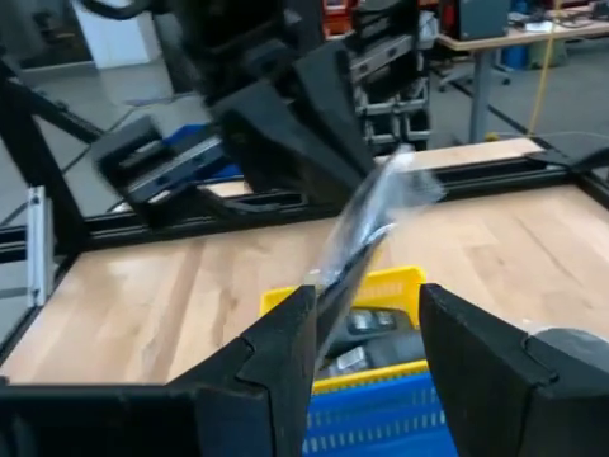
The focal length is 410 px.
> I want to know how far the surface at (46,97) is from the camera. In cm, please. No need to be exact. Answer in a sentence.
Along the camera's viewing axis, the surface at (46,97) is 49 centimeters out.
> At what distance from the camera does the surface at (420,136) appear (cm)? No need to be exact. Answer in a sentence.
In camera coordinates, the surface at (420,136) has a depth of 217 centimeters.
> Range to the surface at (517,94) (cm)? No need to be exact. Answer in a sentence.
The distance from the camera to the surface at (517,94) is 335 centimeters.
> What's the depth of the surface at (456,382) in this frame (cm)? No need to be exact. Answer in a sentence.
The surface at (456,382) has a depth from the camera of 8 centimeters.
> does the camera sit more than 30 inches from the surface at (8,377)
nope
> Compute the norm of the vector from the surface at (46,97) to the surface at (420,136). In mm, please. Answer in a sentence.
The surface at (46,97) and the surface at (420,136) sit about 1948 millimeters from each other.
